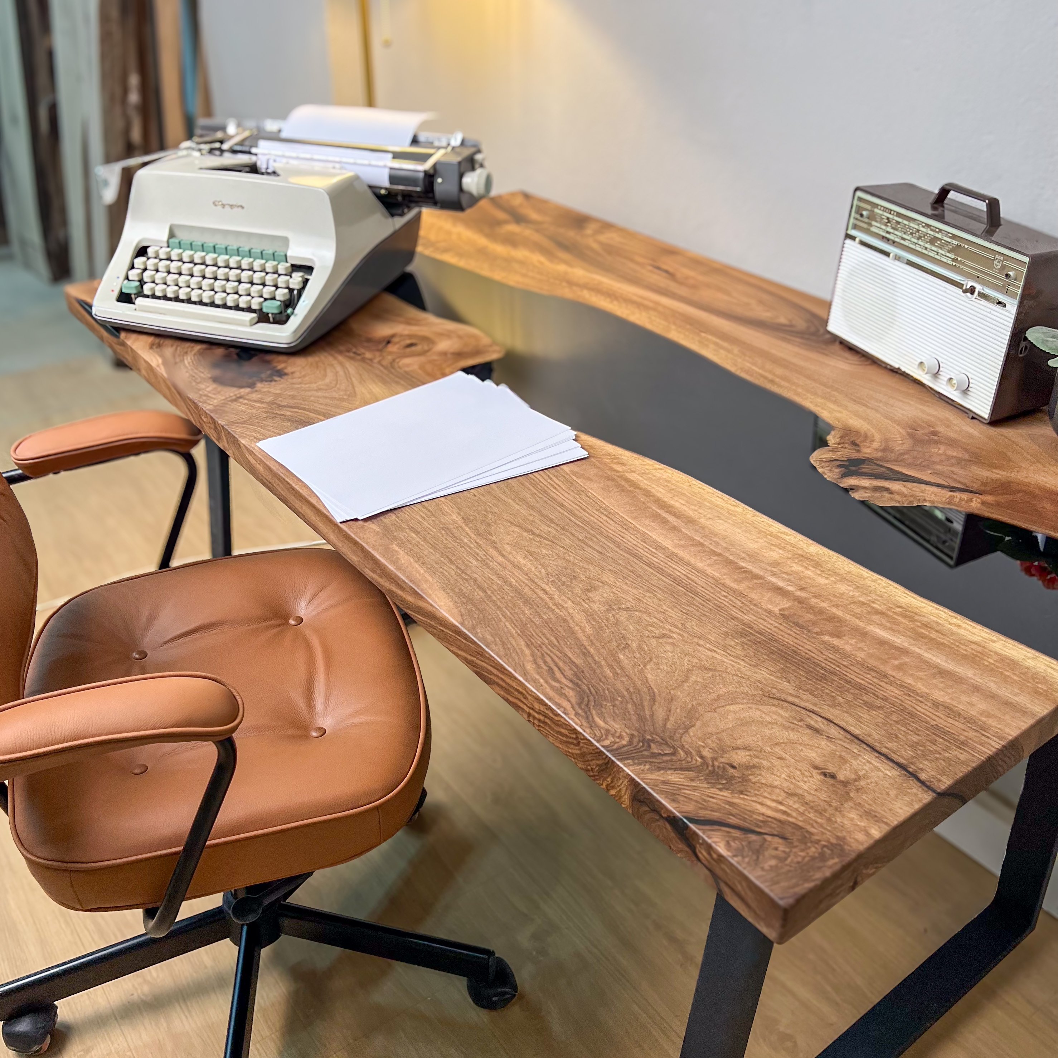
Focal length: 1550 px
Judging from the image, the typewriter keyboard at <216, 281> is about 0.25 meters long.
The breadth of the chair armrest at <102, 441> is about 0.06 meters.
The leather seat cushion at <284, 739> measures 0.51 meters across.
